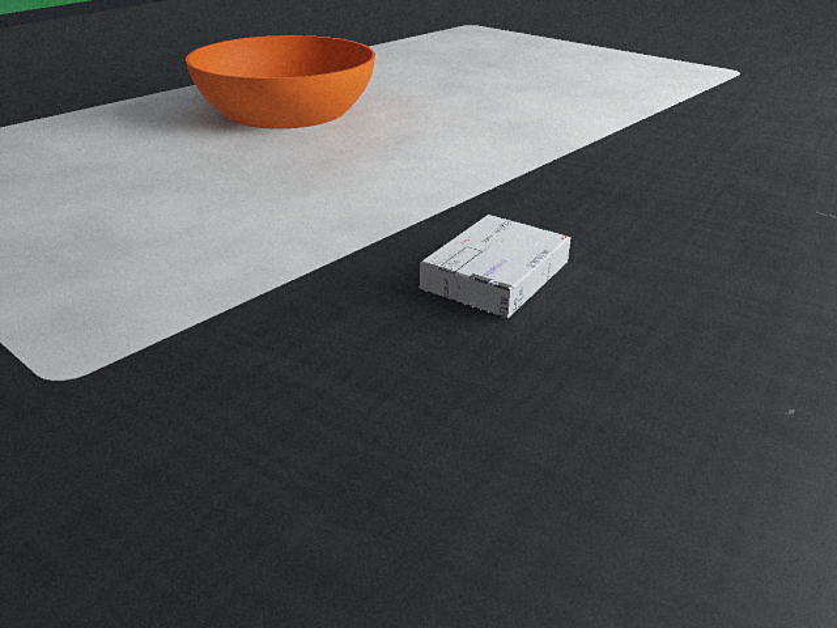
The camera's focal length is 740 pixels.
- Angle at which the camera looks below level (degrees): 32 deg
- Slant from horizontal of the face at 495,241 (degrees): 0 deg
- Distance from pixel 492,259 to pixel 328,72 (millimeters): 306mm
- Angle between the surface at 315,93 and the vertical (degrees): 19 deg
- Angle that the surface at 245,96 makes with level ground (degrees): 70 deg
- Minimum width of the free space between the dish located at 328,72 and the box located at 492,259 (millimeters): 174mm
